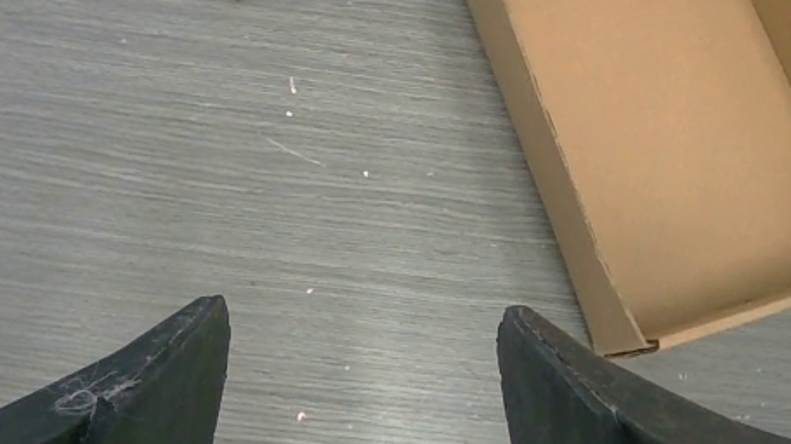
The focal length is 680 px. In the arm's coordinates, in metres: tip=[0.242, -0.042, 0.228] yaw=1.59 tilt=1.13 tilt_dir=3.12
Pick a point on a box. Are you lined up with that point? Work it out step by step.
Box: at (696, 2)
Spot straight below the gripper: (326, 362)
Error right in the picture ≈ 0.225 m
Error up in the picture ≈ 0.224 m
Picture right, in the arm's axes = (cos(yaw), sin(yaw)) = (cos(1.59), sin(1.59)) = (-0.019, 1.000)
Picture up, in the arm's axes = (-sin(yaw), cos(yaw)) = (-1.000, -0.019)
Move = error right × picture right + error up × picture up = 0.225 × (-0.019, 1.000) + 0.224 × (-1.000, -0.019) = (-0.228, 0.221) m
Goal = tip + move = (0.242, -0.042) + (-0.228, 0.221) = (0.014, 0.179) m
Distance to move = √((-0.228)² + 0.221²) = 0.318 m
Lined up (within 0.02 m)? 0.318 ≥ 0.02, so no
